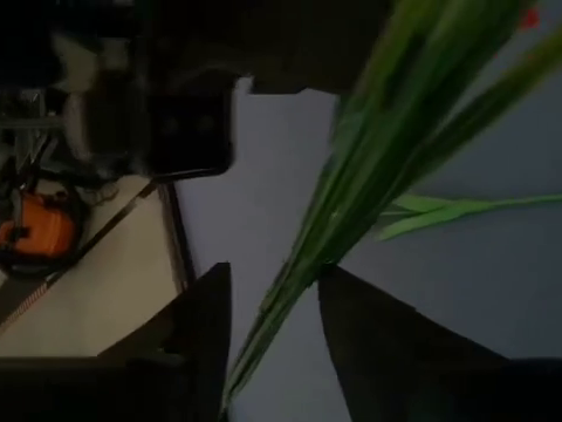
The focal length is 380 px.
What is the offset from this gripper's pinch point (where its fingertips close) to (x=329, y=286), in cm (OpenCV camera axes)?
(1.2, 0.1, -0.4)

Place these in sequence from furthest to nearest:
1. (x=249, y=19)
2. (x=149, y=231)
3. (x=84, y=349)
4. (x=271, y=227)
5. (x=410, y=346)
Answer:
(x=84, y=349), (x=149, y=231), (x=271, y=227), (x=249, y=19), (x=410, y=346)

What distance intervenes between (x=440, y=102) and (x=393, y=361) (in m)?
0.056

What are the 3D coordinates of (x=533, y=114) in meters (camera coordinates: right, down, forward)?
(0.202, -0.078, 0.321)

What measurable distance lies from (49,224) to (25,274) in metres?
0.530

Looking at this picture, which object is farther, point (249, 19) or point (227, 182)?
point (227, 182)

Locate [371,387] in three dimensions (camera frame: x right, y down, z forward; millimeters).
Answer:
(19, 36, 79)

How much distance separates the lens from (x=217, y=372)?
0.080 metres

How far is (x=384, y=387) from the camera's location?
7.4 cm

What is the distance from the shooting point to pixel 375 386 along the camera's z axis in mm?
78

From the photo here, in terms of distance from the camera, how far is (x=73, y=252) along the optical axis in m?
2.730

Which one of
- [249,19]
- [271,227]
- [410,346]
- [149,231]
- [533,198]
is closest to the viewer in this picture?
[410,346]

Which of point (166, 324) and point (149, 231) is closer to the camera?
point (166, 324)

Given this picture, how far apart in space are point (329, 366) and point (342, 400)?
0.034 m

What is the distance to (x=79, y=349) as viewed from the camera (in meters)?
2.557

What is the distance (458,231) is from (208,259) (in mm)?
330

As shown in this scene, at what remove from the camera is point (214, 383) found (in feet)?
0.253

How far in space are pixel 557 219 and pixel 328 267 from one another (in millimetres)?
275

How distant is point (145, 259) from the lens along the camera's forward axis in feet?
7.132

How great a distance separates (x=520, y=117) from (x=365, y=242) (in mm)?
168

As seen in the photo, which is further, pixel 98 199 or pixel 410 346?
pixel 98 199

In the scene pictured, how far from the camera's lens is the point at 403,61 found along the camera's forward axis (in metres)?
0.082

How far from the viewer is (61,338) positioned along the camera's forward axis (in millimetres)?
2750

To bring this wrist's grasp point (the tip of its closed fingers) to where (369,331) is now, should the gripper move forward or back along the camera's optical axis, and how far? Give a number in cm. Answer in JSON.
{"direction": "back", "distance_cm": 3.0}

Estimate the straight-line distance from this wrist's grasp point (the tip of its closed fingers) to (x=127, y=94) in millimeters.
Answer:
101

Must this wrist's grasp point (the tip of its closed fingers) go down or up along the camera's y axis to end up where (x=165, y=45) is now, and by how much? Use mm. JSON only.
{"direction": "up", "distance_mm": 74}

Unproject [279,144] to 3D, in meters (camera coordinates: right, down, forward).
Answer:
(-0.003, -0.084, 0.488)
